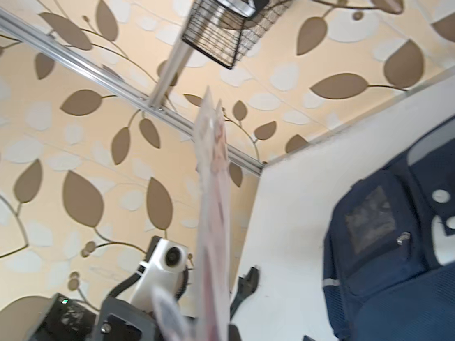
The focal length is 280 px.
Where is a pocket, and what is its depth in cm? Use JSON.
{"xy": [376, 229], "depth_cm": 39.7}
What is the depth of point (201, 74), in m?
0.703
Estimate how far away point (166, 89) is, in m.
0.789
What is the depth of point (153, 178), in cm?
84.2
